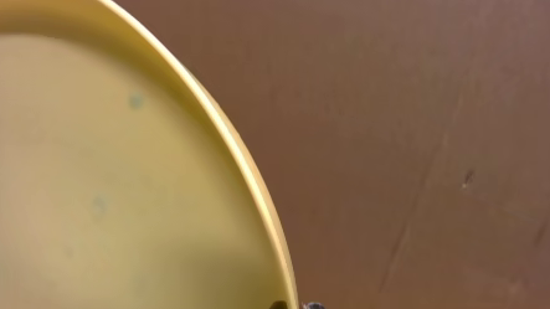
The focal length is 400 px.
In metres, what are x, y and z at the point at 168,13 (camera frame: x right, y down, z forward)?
(-0.110, -0.146, 0.430)

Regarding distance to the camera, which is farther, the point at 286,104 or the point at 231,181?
the point at 286,104

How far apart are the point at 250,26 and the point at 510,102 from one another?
10.65 inches

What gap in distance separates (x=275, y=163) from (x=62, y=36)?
0.350m

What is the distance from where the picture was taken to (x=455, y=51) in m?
0.384

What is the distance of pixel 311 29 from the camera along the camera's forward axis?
0.405 meters

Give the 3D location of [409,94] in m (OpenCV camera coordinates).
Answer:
(0.136, -0.060, 0.406)

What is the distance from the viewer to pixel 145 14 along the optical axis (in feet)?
1.430

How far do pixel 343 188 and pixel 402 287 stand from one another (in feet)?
0.501

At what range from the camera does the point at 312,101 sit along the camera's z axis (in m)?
0.429

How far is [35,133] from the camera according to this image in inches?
4.98

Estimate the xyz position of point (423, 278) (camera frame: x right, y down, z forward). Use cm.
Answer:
(18.2, 15.1, 47.3)

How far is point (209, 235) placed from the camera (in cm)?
11.0

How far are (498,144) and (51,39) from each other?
0.409 metres

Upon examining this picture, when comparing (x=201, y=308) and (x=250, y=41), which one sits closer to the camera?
(x=201, y=308)

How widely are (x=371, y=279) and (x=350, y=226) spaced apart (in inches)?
3.15

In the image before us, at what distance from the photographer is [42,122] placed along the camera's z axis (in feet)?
0.411

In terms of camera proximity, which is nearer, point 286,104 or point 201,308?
point 201,308

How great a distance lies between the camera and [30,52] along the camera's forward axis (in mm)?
124

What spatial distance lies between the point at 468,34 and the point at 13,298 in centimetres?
39.7

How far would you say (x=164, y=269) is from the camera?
117 millimetres
